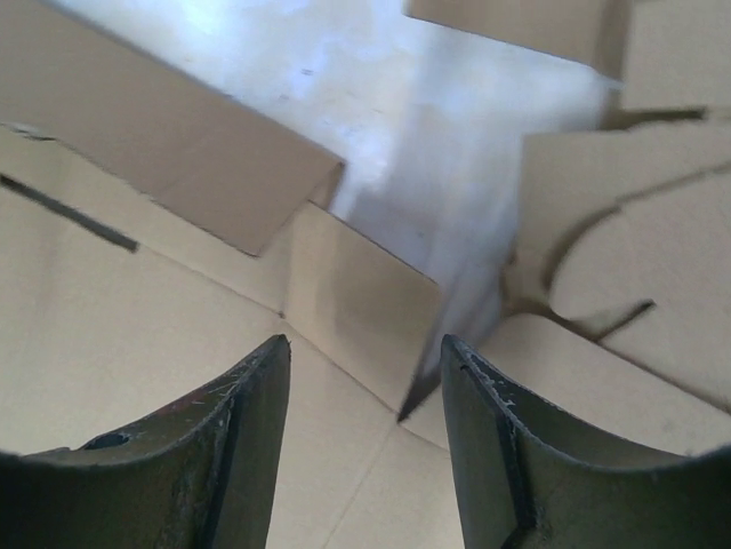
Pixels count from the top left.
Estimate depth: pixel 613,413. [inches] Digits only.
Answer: 5.9
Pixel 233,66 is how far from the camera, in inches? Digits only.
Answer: 6.7
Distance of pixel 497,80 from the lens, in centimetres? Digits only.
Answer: 15.4
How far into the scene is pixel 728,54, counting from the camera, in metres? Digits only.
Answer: 0.119
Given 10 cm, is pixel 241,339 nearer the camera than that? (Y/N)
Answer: N
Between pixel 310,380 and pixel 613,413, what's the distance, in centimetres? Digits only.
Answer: 10.9
